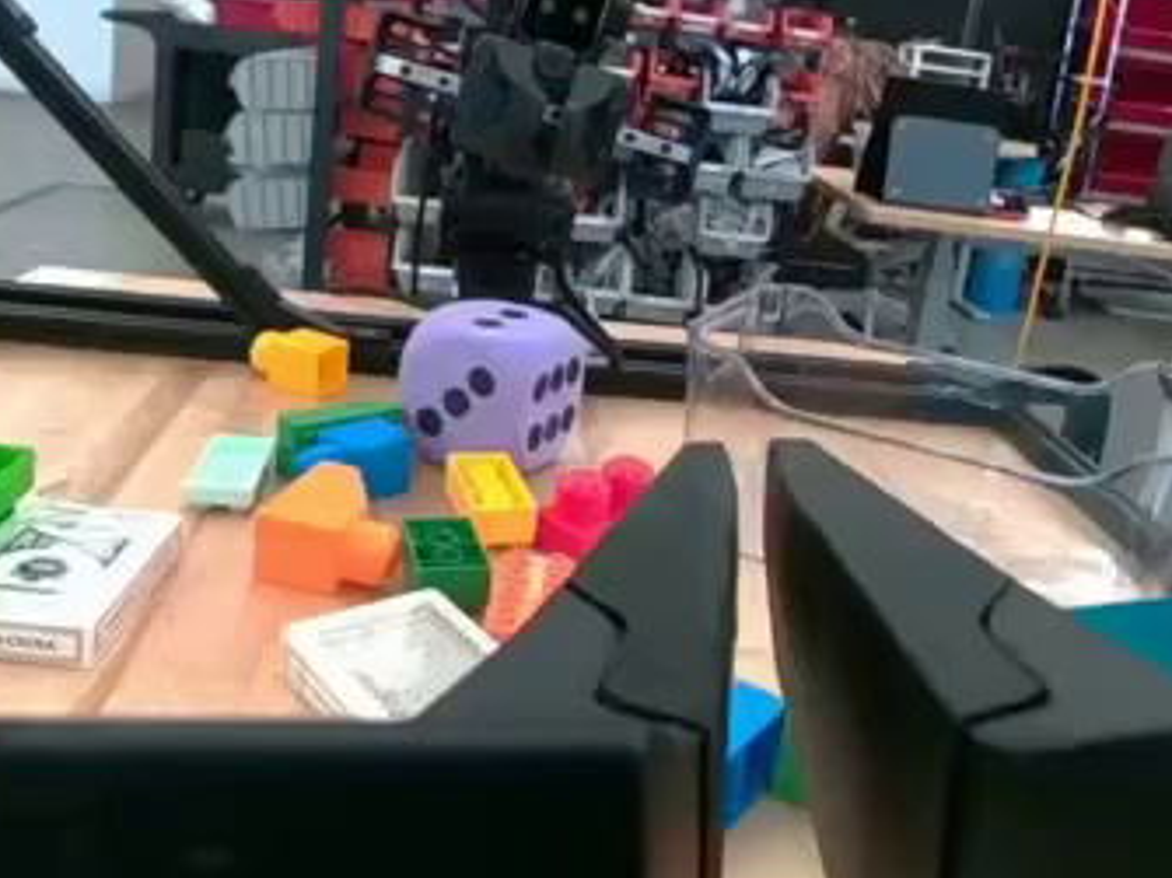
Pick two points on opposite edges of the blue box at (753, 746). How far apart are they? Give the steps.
Actual size ~ 3.9 cm
Opposite edges: (750, 807), (757, 689)
Size in the image = sqrt((757 - 750)**2 + (807 - 689)**2) = 118 px
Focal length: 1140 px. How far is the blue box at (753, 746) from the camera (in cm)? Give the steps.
Depth = focal length * actual size / size in the image = 1140 * 3.9 / 118 = 37.7 cm
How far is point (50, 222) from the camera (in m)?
3.70
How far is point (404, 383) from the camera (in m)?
0.62
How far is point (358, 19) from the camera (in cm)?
261.6
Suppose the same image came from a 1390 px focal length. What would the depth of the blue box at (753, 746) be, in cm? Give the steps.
Depth = focal length * actual size / size in the image = 1390 * 3.9 / 118 = 45.9 cm
